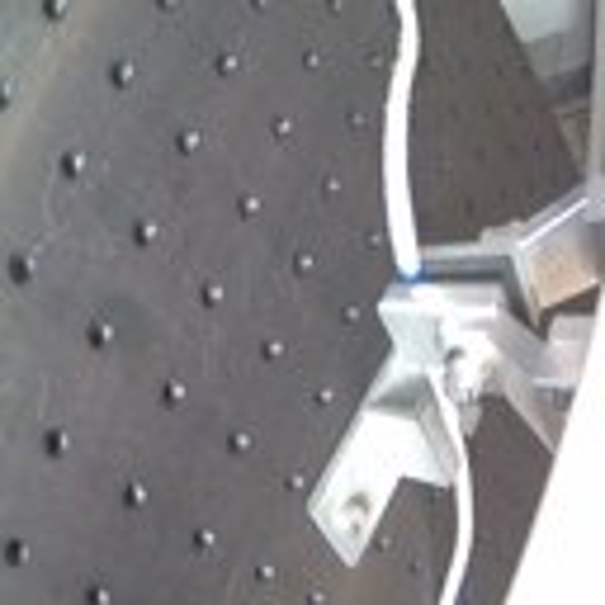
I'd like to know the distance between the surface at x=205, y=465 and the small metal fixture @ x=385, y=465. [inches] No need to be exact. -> Somewhere around 3 in.
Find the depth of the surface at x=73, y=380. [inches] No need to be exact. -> The surface at x=73, y=380 sits about 5 in away.
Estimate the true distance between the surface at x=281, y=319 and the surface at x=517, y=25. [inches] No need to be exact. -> Close to 32 in.
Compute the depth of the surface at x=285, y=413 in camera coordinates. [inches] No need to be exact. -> 6 in, roughly.
